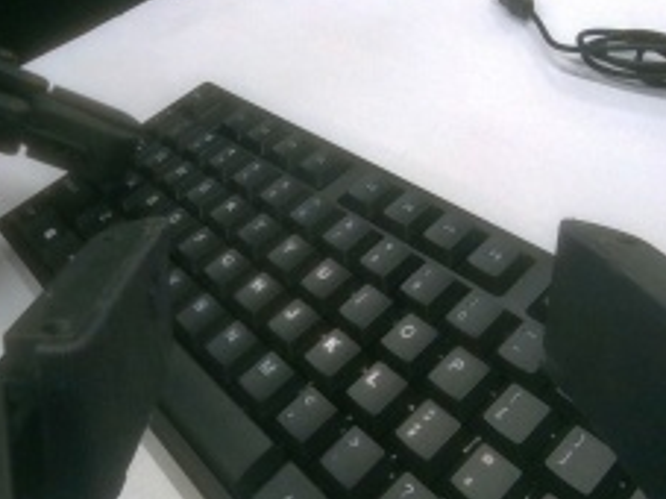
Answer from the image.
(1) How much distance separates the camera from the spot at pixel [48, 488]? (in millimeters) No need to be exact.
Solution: 70 millimetres
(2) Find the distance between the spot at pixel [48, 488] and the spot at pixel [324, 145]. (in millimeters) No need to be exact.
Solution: 213 millimetres
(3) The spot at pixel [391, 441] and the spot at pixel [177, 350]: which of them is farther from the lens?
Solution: The spot at pixel [177, 350]
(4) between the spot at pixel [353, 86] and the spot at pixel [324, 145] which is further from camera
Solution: The spot at pixel [353, 86]
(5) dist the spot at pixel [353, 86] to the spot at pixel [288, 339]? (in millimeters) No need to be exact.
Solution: 178 millimetres
